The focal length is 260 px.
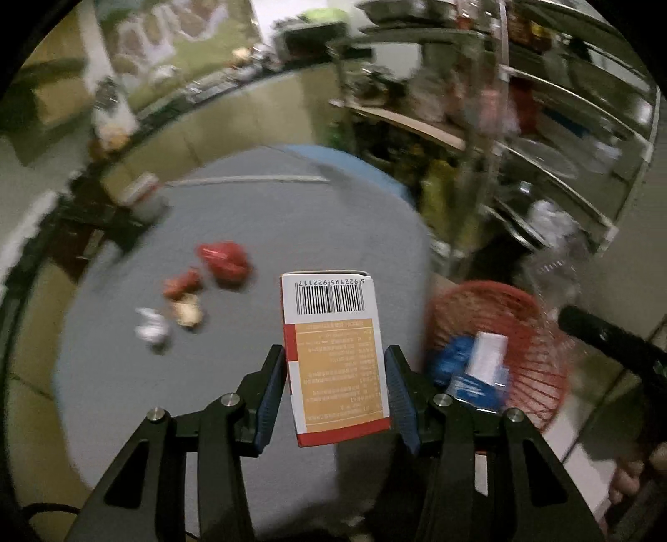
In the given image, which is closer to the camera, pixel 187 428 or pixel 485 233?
pixel 187 428

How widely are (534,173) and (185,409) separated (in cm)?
112.6

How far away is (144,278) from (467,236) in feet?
2.761

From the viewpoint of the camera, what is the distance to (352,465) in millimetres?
189

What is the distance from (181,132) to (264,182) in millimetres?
1184

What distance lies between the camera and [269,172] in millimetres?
516

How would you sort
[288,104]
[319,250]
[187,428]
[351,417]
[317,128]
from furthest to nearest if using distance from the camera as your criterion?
1. [317,128]
2. [288,104]
3. [319,250]
4. [351,417]
5. [187,428]

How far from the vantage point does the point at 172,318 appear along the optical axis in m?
0.324

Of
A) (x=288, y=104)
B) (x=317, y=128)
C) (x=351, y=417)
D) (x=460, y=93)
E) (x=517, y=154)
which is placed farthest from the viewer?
(x=317, y=128)

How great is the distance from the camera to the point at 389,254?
1.031ft

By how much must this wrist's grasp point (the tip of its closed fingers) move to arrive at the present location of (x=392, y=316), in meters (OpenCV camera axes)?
(0.064, -0.002, 0.136)

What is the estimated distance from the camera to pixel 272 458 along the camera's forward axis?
20.0 cm

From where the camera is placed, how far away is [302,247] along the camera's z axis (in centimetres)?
35.5

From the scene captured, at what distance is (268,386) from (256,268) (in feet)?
0.921

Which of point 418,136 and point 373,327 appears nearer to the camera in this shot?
point 373,327

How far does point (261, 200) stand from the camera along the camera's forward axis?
17.84 inches

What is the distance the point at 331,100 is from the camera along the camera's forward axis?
1311 mm

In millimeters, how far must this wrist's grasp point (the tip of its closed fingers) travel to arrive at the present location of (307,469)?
148

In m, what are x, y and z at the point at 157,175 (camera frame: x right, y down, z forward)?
(-1.092, -0.690, 1.212)

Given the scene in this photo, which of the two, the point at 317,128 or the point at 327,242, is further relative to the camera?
the point at 317,128

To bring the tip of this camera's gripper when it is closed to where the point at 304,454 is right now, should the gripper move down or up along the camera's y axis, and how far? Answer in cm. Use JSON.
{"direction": "down", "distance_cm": 12.2}

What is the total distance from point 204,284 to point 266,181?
268 mm

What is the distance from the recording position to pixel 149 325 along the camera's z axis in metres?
0.289

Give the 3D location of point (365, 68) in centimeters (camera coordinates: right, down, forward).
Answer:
(17.0, -112.3, 95.5)

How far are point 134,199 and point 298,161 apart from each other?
1.314 ft

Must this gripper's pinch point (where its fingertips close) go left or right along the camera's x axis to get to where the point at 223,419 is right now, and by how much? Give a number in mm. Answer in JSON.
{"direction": "left", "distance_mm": 33}

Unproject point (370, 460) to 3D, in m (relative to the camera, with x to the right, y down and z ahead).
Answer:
(0.035, 0.159, 0.193)
